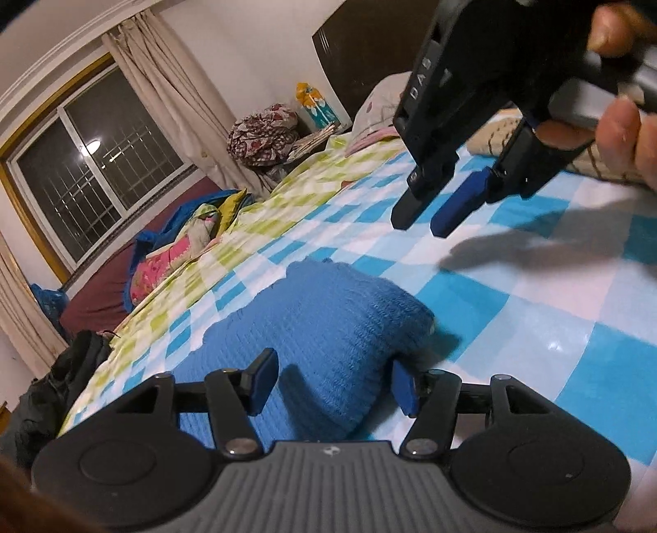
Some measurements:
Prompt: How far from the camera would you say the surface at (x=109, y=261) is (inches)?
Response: 66.9 in.

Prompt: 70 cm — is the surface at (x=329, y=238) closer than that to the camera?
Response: Yes.

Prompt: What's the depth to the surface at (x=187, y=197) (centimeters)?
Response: 191.7 cm.

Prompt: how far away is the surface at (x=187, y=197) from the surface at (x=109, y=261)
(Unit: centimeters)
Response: 71.9 cm.

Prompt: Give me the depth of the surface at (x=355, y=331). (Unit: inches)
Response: 5.4 in.

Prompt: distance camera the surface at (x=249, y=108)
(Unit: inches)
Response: 80.7 in.

